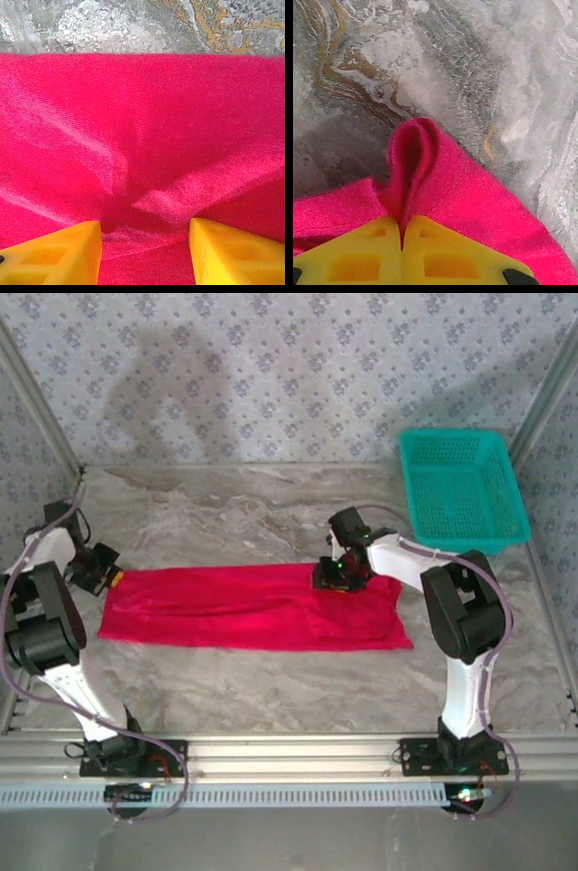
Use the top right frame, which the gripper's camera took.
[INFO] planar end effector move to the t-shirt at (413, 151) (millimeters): right 5, then up 5
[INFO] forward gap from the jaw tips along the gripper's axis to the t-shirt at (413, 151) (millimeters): 37
